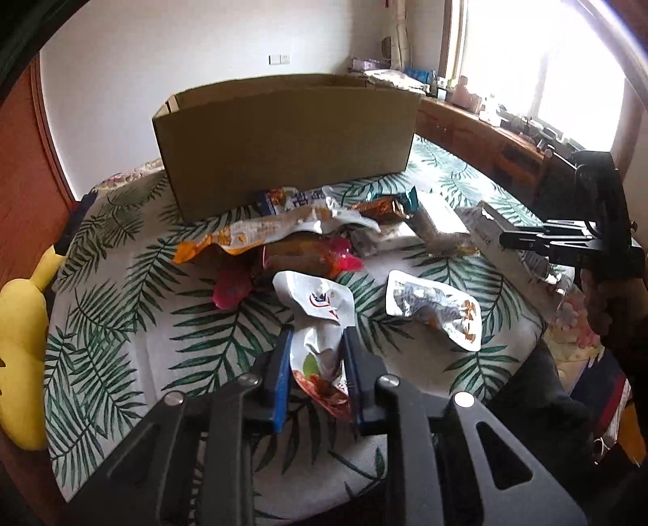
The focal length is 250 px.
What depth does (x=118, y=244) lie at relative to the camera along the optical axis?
0.713 feet

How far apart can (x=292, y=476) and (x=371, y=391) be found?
85 mm

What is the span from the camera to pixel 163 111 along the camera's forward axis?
18.2 centimetres

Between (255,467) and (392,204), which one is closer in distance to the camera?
(255,467)

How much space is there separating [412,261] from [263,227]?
0.442 ft

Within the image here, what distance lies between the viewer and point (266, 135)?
0.690 feet

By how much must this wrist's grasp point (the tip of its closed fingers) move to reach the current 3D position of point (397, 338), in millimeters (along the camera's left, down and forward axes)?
(-53, 15, 35)

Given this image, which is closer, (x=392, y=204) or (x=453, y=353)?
(x=453, y=353)

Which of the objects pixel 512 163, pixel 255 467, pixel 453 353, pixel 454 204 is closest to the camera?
pixel 255 467

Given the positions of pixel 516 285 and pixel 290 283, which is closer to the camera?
pixel 290 283

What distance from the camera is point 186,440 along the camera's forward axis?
0.051 m

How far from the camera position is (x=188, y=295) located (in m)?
0.180

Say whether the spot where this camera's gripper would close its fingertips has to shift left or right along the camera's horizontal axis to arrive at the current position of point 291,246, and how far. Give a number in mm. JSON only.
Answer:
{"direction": "left", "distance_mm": 21}

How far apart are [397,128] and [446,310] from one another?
23.7 cm

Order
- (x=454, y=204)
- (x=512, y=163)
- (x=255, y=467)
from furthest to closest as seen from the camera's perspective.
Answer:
(x=512, y=163) → (x=454, y=204) → (x=255, y=467)

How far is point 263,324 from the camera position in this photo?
0.169 metres

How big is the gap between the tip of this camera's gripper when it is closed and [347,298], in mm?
24

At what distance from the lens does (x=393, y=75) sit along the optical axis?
1412 mm

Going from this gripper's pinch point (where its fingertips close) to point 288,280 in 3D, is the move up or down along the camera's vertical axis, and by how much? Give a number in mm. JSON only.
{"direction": "up", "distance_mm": 29}

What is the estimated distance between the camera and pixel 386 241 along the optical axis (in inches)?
8.46

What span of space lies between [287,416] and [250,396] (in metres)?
0.075

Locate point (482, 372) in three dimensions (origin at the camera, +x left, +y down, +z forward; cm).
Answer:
(-11.7, 7.6, 14.2)

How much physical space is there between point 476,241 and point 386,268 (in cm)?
12.2

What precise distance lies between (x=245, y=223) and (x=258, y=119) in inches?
3.97

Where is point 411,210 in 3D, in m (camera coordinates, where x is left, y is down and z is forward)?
(-0.093, -0.061, 0.242)

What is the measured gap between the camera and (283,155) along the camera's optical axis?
236 mm

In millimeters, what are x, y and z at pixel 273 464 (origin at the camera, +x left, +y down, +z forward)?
(27, 109, 105)
